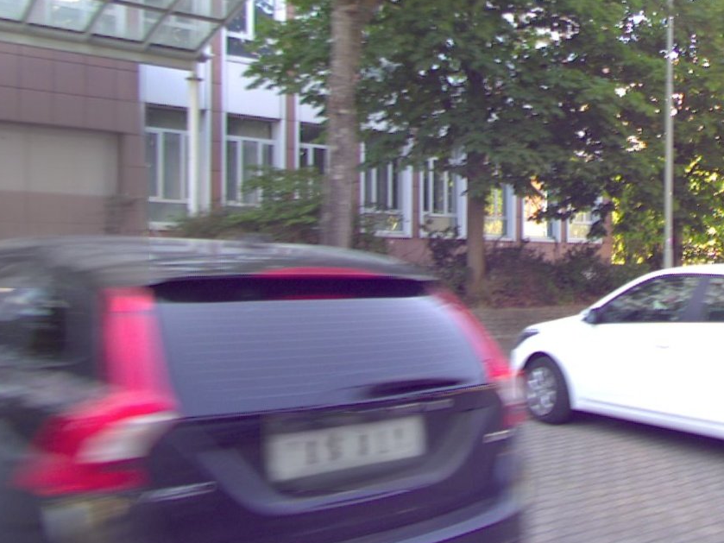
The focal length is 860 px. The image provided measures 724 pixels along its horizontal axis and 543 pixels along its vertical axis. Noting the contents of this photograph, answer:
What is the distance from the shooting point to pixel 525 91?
13.4m

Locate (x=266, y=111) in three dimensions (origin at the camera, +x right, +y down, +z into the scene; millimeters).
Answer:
(-2275, -3806, 21986)

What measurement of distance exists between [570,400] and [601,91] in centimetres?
725

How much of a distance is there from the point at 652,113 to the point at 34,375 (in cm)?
1503

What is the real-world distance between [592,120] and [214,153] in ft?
33.5

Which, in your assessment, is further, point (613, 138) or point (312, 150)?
point (312, 150)

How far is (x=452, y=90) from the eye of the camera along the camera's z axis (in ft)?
46.6

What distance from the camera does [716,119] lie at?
17.6 m

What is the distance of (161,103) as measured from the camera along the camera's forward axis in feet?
68.6

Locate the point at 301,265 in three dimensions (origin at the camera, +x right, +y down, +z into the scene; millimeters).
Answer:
(-180, -19, 2781)

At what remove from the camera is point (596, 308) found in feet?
23.1

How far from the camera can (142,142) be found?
2070 cm

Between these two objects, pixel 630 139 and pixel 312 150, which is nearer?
pixel 630 139

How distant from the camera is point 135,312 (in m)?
2.51

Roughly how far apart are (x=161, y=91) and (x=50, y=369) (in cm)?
1895

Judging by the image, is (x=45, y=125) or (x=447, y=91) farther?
(x=45, y=125)

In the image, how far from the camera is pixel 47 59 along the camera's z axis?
19.7m

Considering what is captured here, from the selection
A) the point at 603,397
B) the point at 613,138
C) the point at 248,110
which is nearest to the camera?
the point at 603,397

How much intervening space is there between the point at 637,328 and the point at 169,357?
5.13 metres

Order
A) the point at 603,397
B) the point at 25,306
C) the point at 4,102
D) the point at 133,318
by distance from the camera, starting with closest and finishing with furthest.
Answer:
the point at 133,318
the point at 25,306
the point at 603,397
the point at 4,102

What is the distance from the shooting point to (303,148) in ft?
86.6

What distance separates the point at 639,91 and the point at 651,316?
959 cm

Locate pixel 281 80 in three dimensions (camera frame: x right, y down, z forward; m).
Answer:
(-1.36, -3.29, 15.86)
